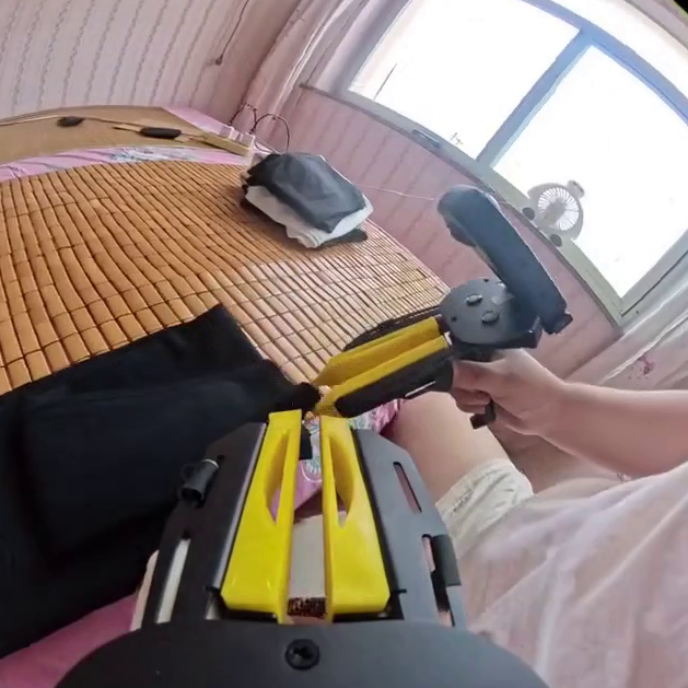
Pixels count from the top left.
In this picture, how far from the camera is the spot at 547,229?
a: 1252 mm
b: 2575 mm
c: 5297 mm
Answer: a: 1252 mm
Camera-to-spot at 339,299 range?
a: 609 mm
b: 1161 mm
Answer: a: 609 mm
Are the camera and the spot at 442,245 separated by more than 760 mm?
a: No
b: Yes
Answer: b: Yes
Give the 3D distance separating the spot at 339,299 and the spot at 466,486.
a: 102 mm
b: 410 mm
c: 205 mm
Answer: b: 410 mm
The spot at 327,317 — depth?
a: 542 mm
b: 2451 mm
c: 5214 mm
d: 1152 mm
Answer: a: 542 mm
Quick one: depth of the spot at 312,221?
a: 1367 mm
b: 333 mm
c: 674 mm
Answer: c: 674 mm
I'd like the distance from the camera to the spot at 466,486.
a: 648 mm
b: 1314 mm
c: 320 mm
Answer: c: 320 mm
